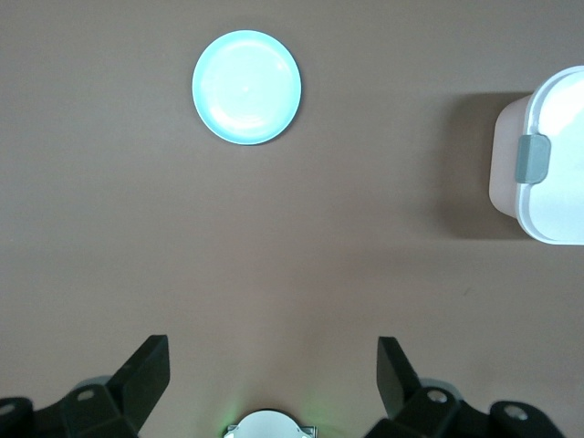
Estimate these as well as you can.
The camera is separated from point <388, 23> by 58.8 cm.
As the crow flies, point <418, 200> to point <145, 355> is 59.0 cm.
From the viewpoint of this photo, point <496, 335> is 68.8 cm away.
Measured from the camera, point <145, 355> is 13.1 cm away.
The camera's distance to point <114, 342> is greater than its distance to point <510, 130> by 18.0 cm.
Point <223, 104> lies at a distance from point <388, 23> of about 31.0 cm.
